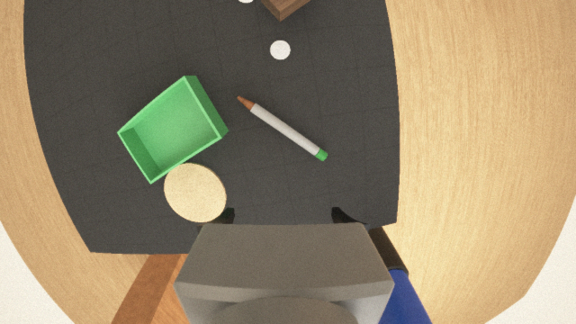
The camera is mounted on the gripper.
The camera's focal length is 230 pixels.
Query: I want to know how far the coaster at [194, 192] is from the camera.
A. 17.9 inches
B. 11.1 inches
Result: B
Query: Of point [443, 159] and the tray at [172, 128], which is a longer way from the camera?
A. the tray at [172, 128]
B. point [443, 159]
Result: B
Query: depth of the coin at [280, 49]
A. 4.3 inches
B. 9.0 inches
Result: B
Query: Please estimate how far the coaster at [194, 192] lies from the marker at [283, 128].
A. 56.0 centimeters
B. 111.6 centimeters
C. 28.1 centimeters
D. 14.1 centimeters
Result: D
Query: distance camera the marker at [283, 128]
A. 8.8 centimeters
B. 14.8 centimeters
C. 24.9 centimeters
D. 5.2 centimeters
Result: C
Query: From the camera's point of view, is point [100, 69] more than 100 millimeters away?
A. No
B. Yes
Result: B
